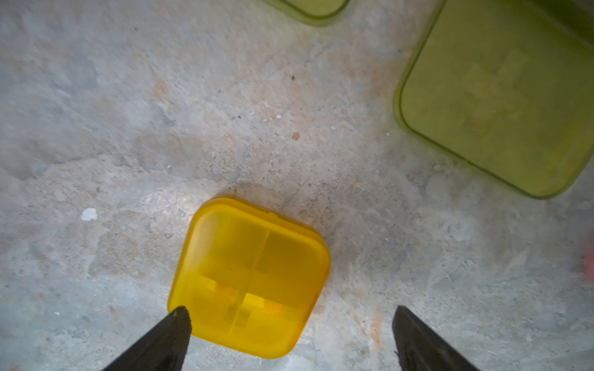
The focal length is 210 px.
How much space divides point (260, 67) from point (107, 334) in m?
0.17

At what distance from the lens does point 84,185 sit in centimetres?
11.1

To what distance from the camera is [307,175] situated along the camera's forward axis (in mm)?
112

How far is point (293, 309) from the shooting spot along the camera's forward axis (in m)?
0.11

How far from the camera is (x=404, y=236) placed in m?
0.12

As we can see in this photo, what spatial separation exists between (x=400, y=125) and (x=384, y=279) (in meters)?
0.08

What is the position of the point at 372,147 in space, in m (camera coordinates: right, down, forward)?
(0.045, -0.024, 0.109)

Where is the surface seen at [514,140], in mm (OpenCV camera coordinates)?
(119, -27, 109)

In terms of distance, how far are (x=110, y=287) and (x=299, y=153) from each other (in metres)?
0.13

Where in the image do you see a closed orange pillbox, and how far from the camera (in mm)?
[251,275], 104 mm

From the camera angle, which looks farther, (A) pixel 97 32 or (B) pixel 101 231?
(B) pixel 101 231

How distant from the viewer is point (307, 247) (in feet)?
0.33

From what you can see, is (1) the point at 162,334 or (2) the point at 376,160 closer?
(1) the point at 162,334

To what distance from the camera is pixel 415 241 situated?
121 millimetres

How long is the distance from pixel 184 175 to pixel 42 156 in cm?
7.2

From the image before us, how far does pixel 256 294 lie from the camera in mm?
106

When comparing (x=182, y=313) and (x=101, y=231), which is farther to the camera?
(x=101, y=231)

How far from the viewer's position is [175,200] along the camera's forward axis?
0.11 metres
